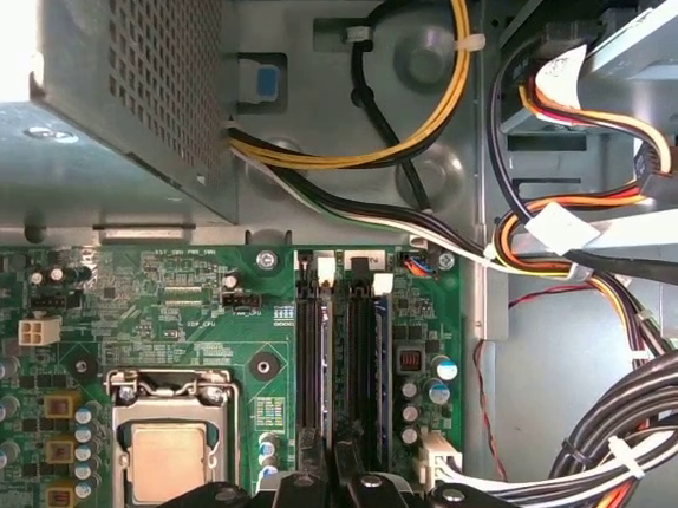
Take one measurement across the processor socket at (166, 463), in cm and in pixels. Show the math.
Real size ≈ 3.0 cm
Endpoints: (130, 463), (206, 463)
Size in the image = 206 - 130 = 76 px
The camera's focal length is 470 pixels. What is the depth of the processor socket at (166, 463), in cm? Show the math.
Depth = focal length · real size / size in the image = 470 · 3.0 / 76 = 18.6 cm
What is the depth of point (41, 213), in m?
0.15
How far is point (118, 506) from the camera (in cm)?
18.6
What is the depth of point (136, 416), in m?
0.19
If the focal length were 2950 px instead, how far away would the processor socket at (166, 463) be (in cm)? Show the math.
Depth = focal length · real size / size in the image = 2950 · 3.0 / 76 = 116.4 cm
